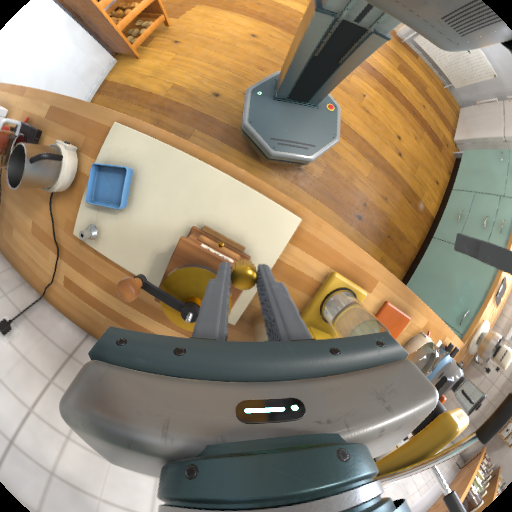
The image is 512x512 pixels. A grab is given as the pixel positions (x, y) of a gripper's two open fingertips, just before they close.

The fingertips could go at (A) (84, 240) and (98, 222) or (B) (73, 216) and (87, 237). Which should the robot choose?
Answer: A

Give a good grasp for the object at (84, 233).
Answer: [[86, 221], [98, 240]]

